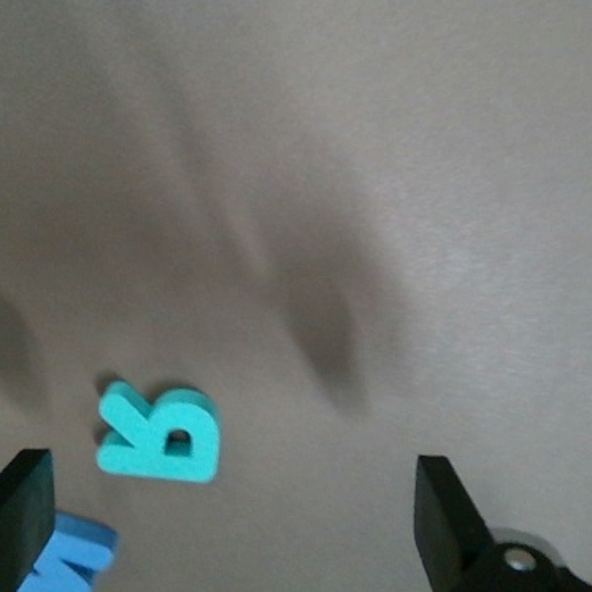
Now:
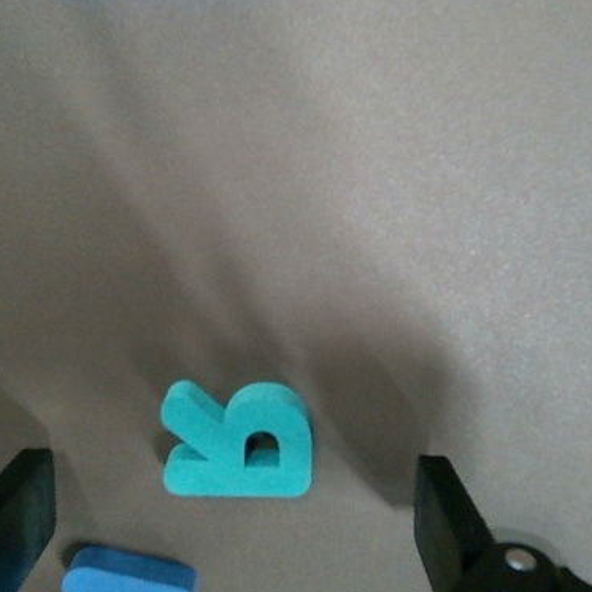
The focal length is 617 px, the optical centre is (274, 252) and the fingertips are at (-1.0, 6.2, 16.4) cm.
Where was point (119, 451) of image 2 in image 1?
[64, 433]
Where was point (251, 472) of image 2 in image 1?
[169, 460]
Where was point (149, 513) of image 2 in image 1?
[84, 484]
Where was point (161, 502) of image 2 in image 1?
[94, 476]
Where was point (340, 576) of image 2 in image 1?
[234, 546]
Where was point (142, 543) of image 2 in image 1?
[75, 507]
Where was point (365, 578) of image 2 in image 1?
[255, 549]
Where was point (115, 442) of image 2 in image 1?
[60, 425]
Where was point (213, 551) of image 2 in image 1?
[133, 518]
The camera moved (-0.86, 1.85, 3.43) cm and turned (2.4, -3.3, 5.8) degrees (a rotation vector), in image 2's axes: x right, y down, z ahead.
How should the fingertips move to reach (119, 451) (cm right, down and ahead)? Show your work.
In image 1: (64, 433)
Lens distortion: small
Without the rotation = (64, 433) rotated by (-2.4, 3.3, -5.8) degrees = (121, 477)
Shift in y = 477 - 451 = 26 px
Pixels from centre = 477 - 252 = 225 px
Depth = (focal length × move down - pixels from centre × move ahead) / shift = (617 × 1.85 - 225 × 3.43) / 26 = (1141.45 - 771.75) / 26 = 369.7 / 26 = 14.2 cm
Right of the camera = (x - centre x) × depth / focal length = (119 - 274) × 14.2 / 617 = -3.6 cm
Down from the camera = (y - centre y) × depth / focal length = (451 - 252) × 14.2 / 617 = 4.6 cm
Offset = (right, down, depth) - fingertips = (-3.6, 4.6, 14.2) - (-1.0, 6.2, 16.4) = (-2.6, -1.6, -2.2) cm
Is that point where the fingertips would close? no
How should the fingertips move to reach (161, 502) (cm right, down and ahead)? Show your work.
In image 1: (94, 476)
Lens distortion: small
Without the rotation = (94, 476) rotated by (-2.4, 3.3, -5.8) degrees = (154, 518)
Shift in y = 518 - 502 = 16 px
Pixels from centre = 518 - 252 = 266 px
Depth = (focal length × move down - pixels from centre × move ahead) / shift = (617 × 1.85 - 266 × 3.43) / 16 = (1141.45 - 912.38) / 16 = 229.07 / 16 = 14.3 cm
Right of the camera = (x - centre x) × depth / focal length = (161 - 274) × 14.3 / 617 = -2.6 cm
Down from the camera = (y - centre y) × depth / focal length = (502 - 252) × 14.3 / 617 = 5.8 cm
Offset = (right, down, depth) - fingertips = (-2.6, 5.8, 14.3) - (-1.0, 6.2, 16.4) = (-1.6, -0.4, -2.1) cm
Is that point where the fingertips would close? yes
